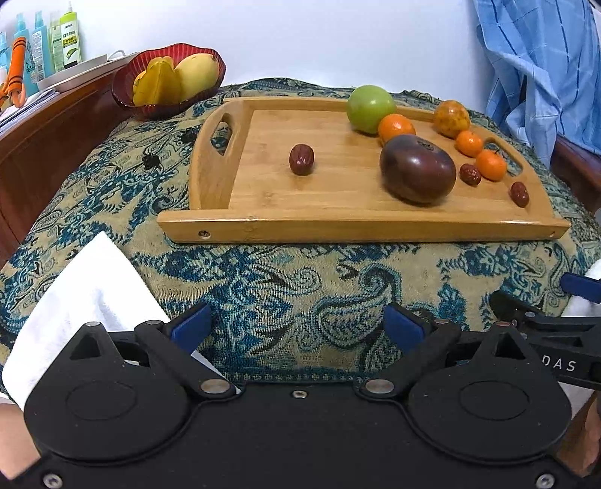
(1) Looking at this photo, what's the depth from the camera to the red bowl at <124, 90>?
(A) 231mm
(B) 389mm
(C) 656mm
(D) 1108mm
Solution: B
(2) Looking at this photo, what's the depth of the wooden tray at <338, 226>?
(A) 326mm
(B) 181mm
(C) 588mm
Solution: B
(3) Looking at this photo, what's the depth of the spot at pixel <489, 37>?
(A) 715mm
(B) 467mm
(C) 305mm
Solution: B
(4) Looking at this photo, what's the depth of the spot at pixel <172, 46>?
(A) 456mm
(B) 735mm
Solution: A
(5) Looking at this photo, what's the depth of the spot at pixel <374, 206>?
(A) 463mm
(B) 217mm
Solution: B
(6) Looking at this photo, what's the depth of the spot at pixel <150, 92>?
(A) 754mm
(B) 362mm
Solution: B
